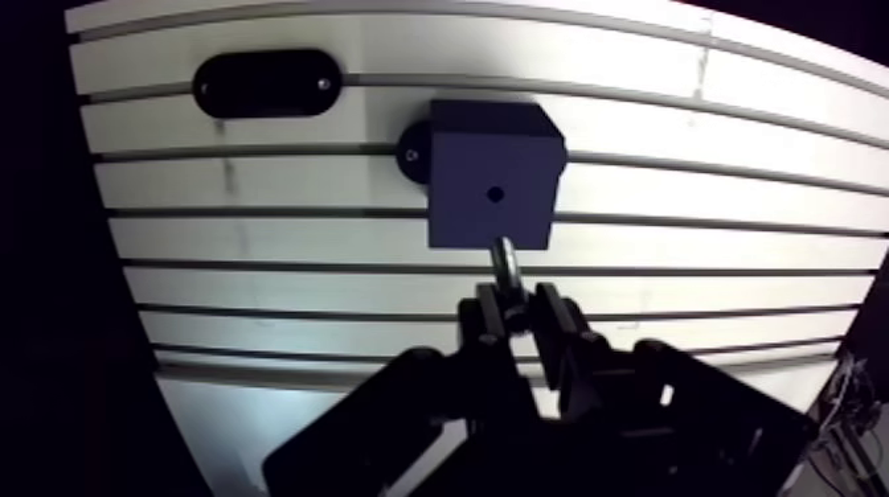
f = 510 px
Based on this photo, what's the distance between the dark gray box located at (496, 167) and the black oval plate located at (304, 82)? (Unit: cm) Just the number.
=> 13.6
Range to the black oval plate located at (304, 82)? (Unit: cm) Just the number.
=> 30.9
